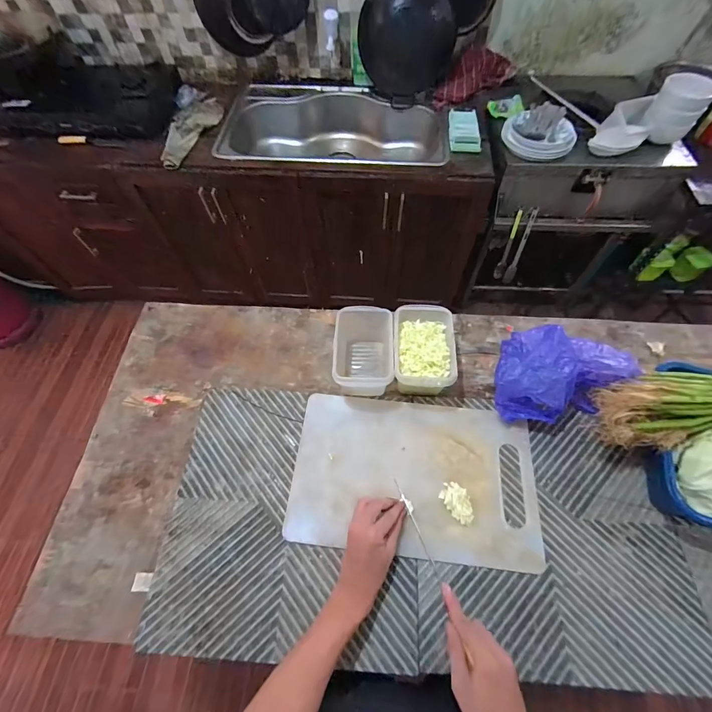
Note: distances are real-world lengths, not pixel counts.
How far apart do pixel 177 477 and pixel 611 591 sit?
0.699m

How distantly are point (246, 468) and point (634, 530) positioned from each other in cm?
63.1

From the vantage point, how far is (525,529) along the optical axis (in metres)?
0.538

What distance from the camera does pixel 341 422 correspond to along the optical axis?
24.40 inches

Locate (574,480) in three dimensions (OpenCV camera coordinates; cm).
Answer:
(36.3, 20.7, 57.7)

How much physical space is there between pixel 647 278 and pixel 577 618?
54.81 inches

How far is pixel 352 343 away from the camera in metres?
0.732

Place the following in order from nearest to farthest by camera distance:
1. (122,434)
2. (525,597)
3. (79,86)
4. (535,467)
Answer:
(525,597)
(535,467)
(122,434)
(79,86)

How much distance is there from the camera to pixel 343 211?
145.7 cm

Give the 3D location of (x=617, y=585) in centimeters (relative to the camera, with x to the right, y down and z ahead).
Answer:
(38.1, 33.4, 50.6)

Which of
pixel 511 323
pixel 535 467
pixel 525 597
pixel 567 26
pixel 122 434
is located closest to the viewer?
pixel 525 597

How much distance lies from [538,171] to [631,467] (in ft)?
3.288

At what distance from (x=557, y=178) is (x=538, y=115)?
0.681 ft

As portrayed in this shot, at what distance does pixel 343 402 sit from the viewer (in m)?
0.643

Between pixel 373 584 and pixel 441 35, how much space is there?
1657mm

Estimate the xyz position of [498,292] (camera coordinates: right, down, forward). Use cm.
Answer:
(74.6, -33.3, 182.2)

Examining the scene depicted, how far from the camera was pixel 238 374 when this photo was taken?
70.8cm

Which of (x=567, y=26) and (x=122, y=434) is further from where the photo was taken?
(x=567, y=26)

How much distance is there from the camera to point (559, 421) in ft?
2.052

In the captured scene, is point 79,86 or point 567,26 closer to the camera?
point 567,26

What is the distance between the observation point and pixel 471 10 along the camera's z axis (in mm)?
1178

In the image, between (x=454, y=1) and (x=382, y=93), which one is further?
(x=382, y=93)

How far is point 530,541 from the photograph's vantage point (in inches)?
20.79
